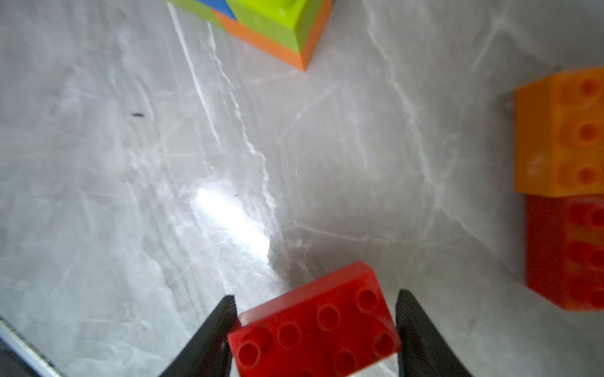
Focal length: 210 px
In this image, the depth of the spot at pixel (x=539, y=360) is roughly 0.12 m.
The spot at pixel (x=263, y=112) sits 0.12 m from the camera.
Measured from the camera, the spot at pixel (x=371, y=107) is 0.11 m away.
The spot at pixel (x=444, y=75) lies at roughly 0.11 m from the camera.
